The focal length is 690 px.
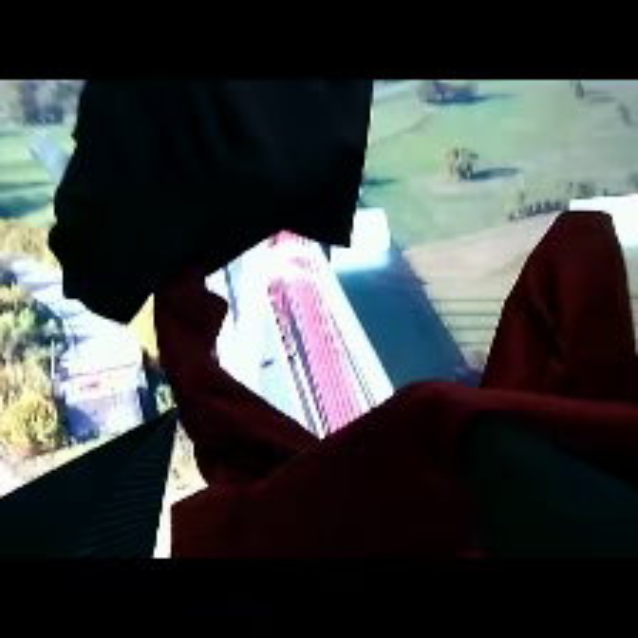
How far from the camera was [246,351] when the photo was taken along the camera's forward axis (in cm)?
54.1

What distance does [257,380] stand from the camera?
1.764ft
